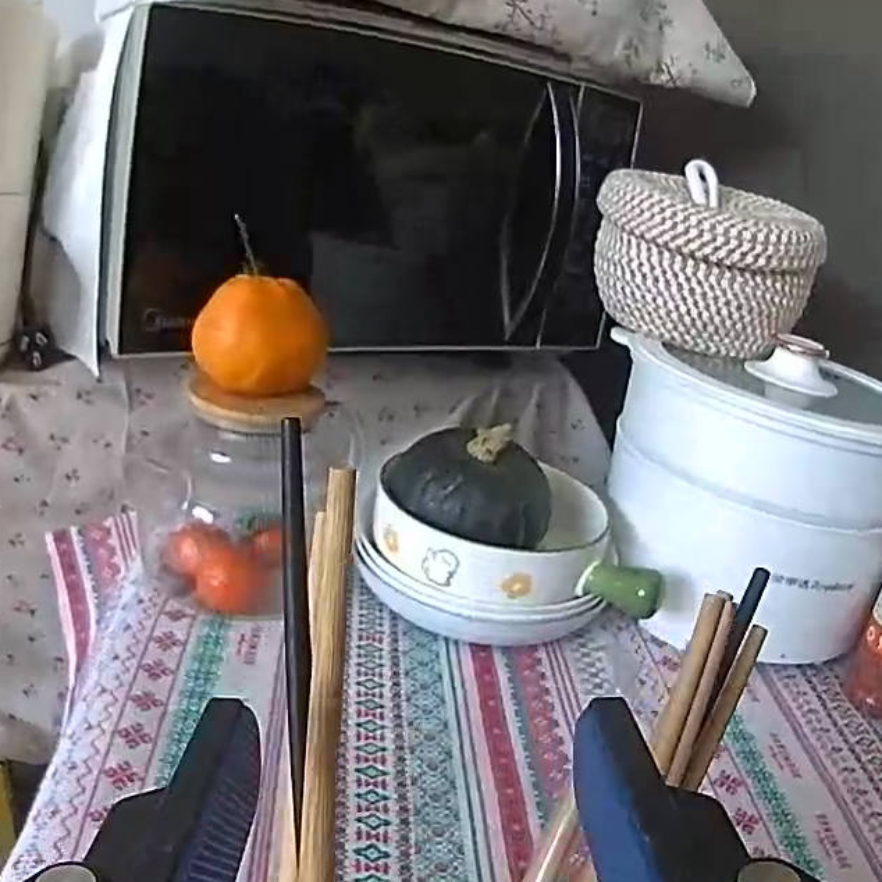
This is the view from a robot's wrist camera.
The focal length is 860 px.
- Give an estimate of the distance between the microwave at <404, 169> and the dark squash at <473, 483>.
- Roughly 270 mm in a straight line.
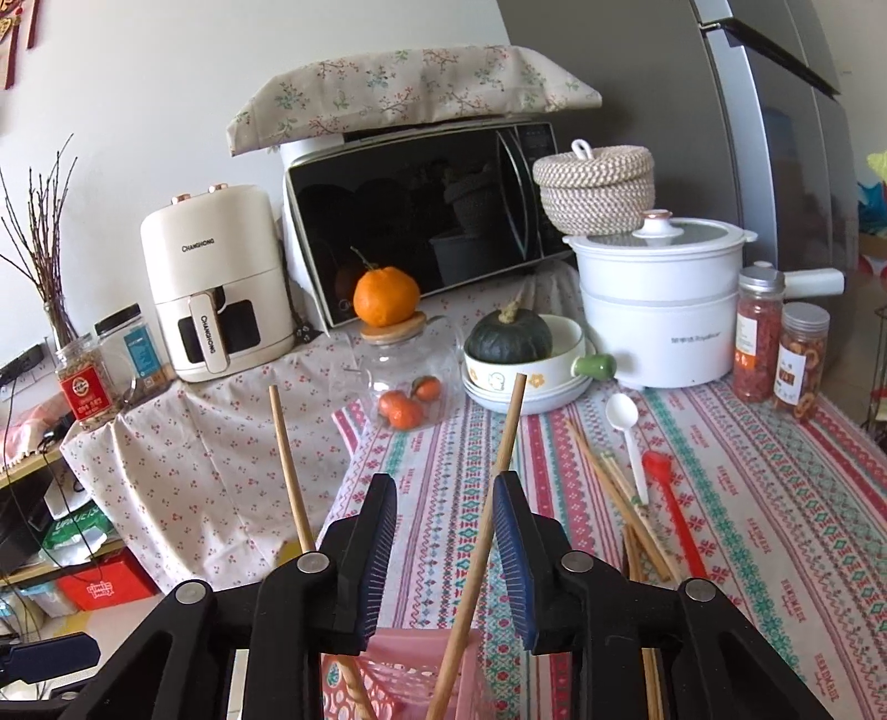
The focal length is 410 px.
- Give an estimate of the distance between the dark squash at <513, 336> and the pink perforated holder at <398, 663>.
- Roughly 370 mm in a straight line.
